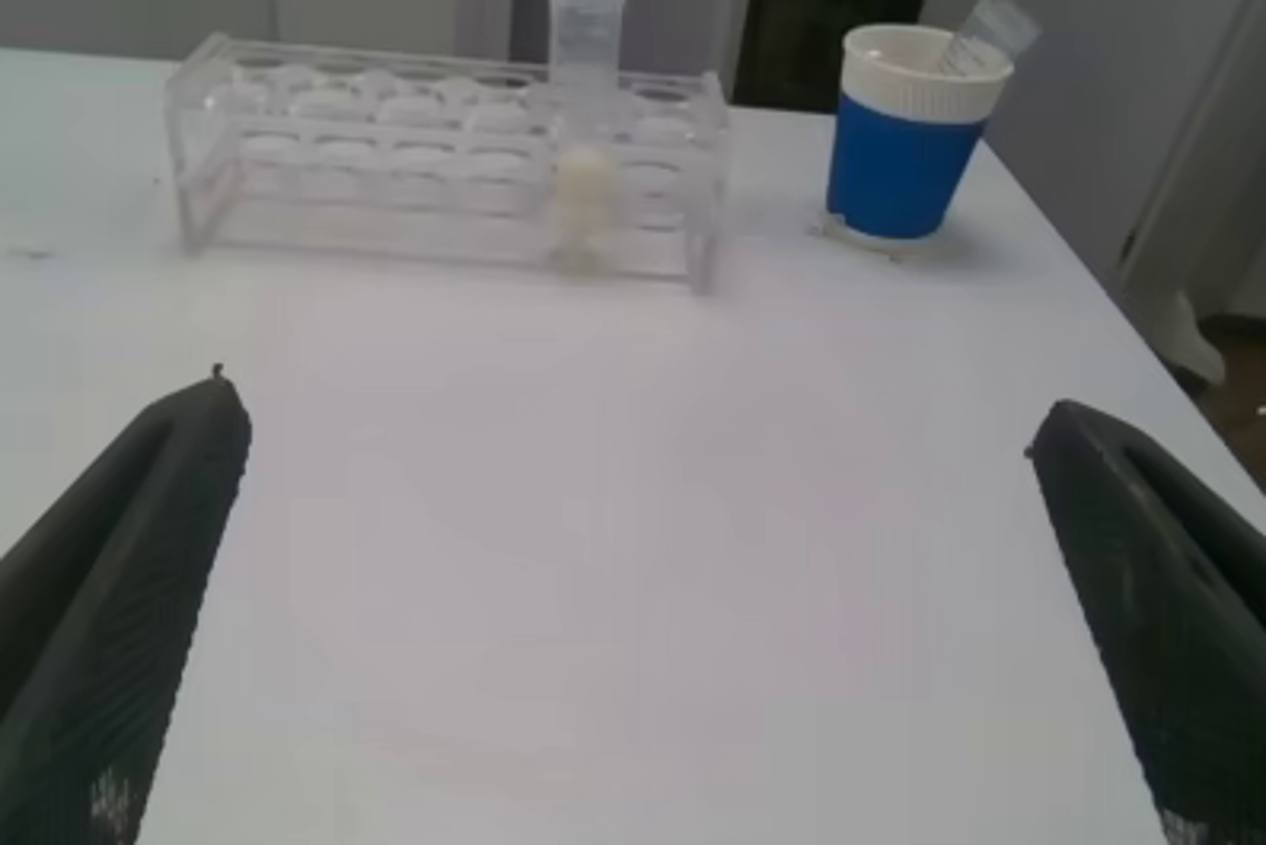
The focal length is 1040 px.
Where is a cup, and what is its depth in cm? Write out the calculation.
Position in the image: (913, 110)
Edge pixels: (906, 244), (932, 28)
Span in the image = √((932 − 906)² + (244 − 28)²) = 218 px
Physical span ≈ 10.4 cm
Distance from the camera = focal length × physical span / span in the image = 1040 × 10.4 / 218 = 49.6 cm
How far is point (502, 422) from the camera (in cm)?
37.9
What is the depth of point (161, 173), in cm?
52.6
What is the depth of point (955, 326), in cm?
45.8
